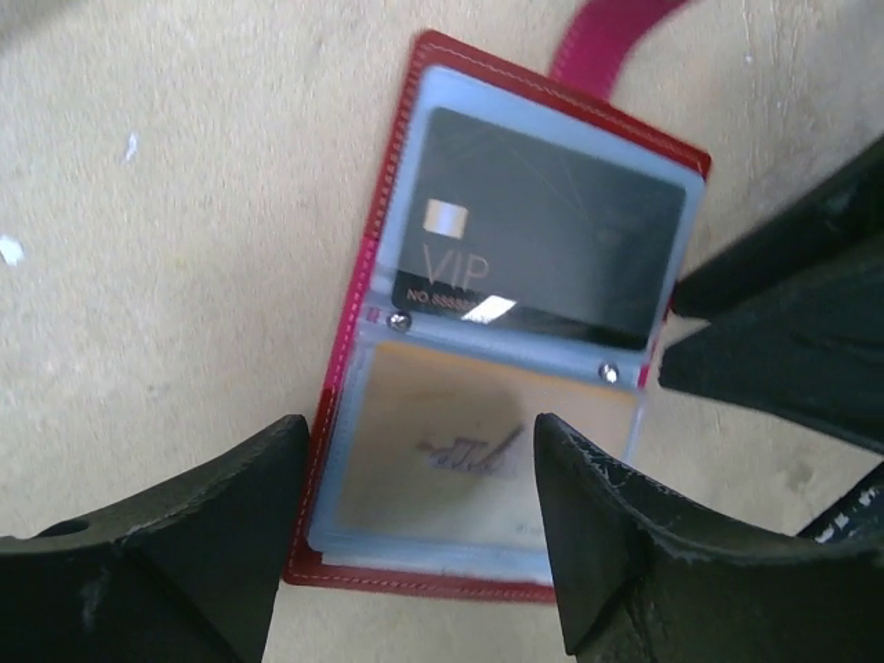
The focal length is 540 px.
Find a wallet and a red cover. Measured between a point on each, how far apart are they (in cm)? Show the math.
Wallet: pixel (532, 213), depth ≈ 15.2 cm
Red cover: pixel (434, 49), depth ≈ 14.5 cm
Offset in the image plane ≈ 5.1 cm
Depth offset = 15.2 − 14.5 = 0.7 cm
Total distance = √(offset in the image plane² + depth offset²) = √(5.1² + 0.7²) = 5.1 cm
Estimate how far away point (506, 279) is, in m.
0.153
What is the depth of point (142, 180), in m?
0.131
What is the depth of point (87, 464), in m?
0.137
